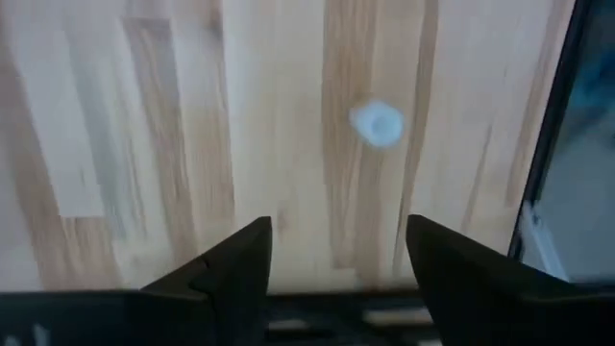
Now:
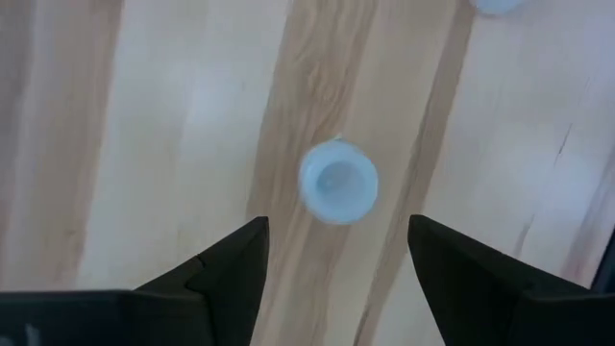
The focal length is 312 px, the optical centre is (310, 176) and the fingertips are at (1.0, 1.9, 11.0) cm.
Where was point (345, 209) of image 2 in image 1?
[387, 139]
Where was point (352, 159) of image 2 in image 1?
[385, 114]
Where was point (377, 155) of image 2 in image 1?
[394, 101]
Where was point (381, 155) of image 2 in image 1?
[397, 101]
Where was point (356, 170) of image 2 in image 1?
[389, 119]
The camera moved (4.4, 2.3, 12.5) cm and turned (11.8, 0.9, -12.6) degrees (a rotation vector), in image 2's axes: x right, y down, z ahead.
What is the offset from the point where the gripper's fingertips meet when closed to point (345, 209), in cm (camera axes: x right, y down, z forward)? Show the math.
Match in image 1: (387, 139)
Lens distortion: small
Corrected for the turn = (387, 139) rotated by (-11.8, -0.9, 12.6) degrees = (381, 220)
Shift in x = 381 − 345 = 36 px
Pixels from centre = 381 − 310 = 71 px
Depth = (focal length × move right − pixels from centre × move ahead) ÷ shift = (312 × 4.4 − 71 × 12.5) ÷ 36 = (1372.8 − 887.5) ÷ 36 = 485.3 ÷ 36 = 13.5 cm
Right of the camera = (x − centre x) × depth ÷ focal length = (345 − 310) × 13.5 ÷ 312 = 1.5 cm
Down from the camera = (y − centre y) × depth ÷ focal length = (209 − 176) × 13.5 ÷ 312 = 1.4 cm
Offset = (right, down, depth) − fingertips = (1.5, 1.4, 13.5) − (1.0, 1.9, 11.0) = (0.5, -0.5, 2.5) cm
Between the fingers? no
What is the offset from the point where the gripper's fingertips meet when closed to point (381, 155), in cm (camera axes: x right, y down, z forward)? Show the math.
Match in image 1: (397, 101)
Lens distortion: small
Corrected for the turn = (397, 101) rotated by (-11.8, -0.9, 12.6) degrees = (397, 186)
Shift in y = 186 − 155 = 31 px
Pixels from centre = 186 − 176 = 10 px
Depth = (focal length × move down − pixels from centre × move ahead) ÷ shift = (312 × 2.3 − 10 × 12.5) ÷ 31 = (717.6 − 125) ÷ 31 = 592.6 ÷ 31 = 19.1 cm
Right of the camera = (x − centre x) × depth ÷ focal length = (381 − 310) × 19.1 ÷ 312 = 4.3 cm
Down from the camera = (y − centre y) × depth ÷ focal length = (155 − 176) × 19.1 ÷ 312 = -1.3 cm
Offset = (right, down, depth) − fingertips = (4.3, -1.3, 19.1) − (1.0, 1.9, 11.0) = (3.3, -3.2, 8.1) cm
Between the fingers? no
